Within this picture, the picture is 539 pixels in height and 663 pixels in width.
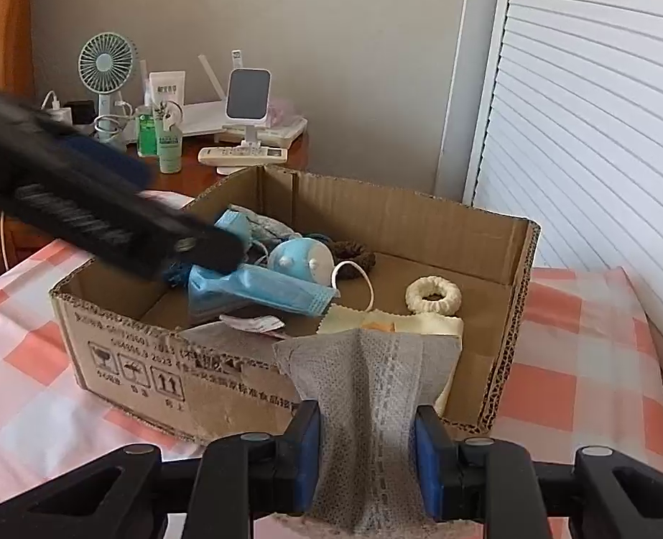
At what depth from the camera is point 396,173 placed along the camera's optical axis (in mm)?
1109

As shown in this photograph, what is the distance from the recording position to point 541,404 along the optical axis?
0.33 m

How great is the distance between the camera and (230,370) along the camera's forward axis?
25.0cm

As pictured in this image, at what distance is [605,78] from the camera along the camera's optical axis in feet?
1.76

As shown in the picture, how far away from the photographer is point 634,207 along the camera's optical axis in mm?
483

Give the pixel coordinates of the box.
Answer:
(308, 330)

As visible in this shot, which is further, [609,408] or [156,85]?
[156,85]

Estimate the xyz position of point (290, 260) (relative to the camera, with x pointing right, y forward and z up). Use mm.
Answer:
(-29, 374, 6)

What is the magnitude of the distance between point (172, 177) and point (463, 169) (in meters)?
0.59

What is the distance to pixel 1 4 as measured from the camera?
707mm

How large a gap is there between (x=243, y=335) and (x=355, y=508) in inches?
7.76

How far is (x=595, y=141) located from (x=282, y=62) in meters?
0.63

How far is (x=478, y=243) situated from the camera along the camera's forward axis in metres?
0.44

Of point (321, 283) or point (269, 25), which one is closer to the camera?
point (321, 283)

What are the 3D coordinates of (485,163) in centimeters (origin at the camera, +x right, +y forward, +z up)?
(29.1, 98.2, 20.4)

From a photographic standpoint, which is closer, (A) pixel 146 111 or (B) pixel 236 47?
(A) pixel 146 111

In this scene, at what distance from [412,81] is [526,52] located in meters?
0.27

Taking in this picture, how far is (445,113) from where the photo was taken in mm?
1034
